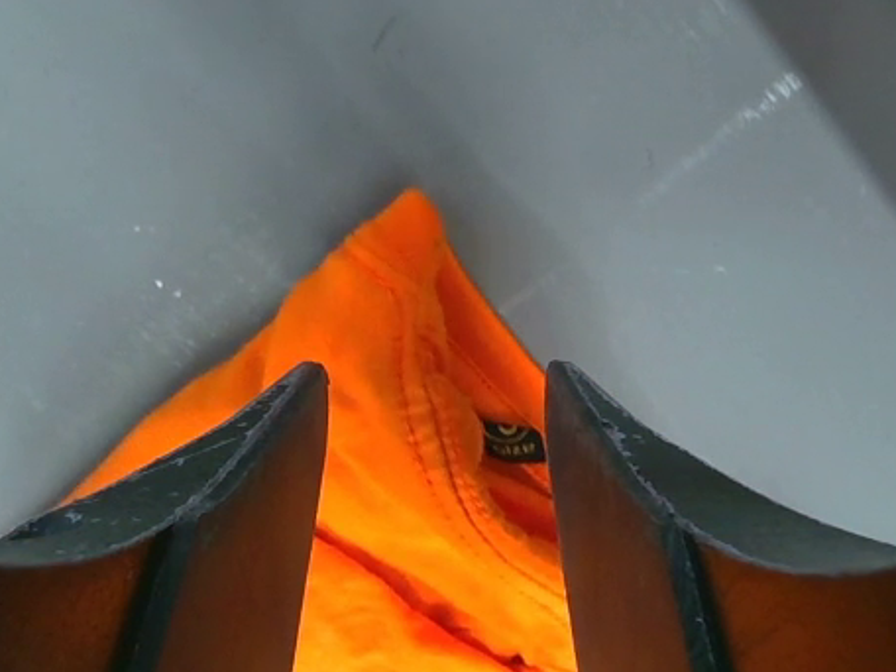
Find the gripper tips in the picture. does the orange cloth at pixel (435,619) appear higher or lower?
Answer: lower
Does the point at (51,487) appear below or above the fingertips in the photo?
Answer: below
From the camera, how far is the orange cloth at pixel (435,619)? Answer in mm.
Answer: 201 mm
